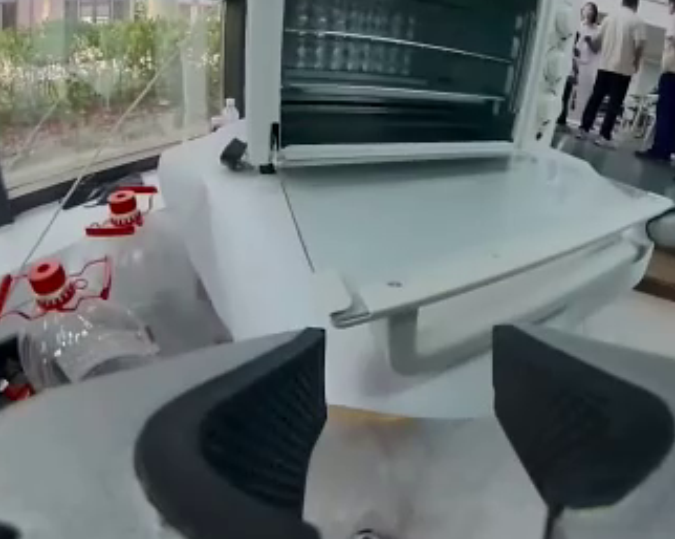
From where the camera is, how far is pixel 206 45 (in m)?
1.055

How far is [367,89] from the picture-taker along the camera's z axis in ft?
0.992

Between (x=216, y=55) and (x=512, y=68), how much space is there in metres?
1.228

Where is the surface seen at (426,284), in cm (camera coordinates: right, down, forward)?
(3.7, 0.7, 13.1)

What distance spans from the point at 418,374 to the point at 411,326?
35 mm

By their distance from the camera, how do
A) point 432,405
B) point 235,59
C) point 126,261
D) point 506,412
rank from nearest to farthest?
point 506,412, point 432,405, point 126,261, point 235,59

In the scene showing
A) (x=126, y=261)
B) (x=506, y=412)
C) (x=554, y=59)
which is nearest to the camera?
(x=506, y=412)

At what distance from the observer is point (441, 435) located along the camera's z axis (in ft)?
2.700

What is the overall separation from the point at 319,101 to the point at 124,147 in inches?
43.55

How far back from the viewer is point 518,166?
37.7cm

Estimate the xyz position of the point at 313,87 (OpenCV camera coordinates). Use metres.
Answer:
(-0.031, -0.181, 0.287)

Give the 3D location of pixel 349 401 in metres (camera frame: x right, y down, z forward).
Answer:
(0.004, 0.069, 0.171)

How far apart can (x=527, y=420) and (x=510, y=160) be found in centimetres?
42.8

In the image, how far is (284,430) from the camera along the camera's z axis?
0.279 ft

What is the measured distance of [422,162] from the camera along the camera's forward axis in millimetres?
361

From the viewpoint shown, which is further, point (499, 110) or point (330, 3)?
point (499, 110)

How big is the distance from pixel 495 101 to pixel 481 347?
0.355 metres

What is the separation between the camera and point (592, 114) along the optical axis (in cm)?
234.6

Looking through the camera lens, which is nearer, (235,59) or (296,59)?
(296,59)

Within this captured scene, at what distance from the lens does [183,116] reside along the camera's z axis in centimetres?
119.5

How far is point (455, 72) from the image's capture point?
313 mm

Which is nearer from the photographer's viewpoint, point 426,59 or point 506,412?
point 506,412

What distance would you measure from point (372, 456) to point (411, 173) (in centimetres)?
75.0
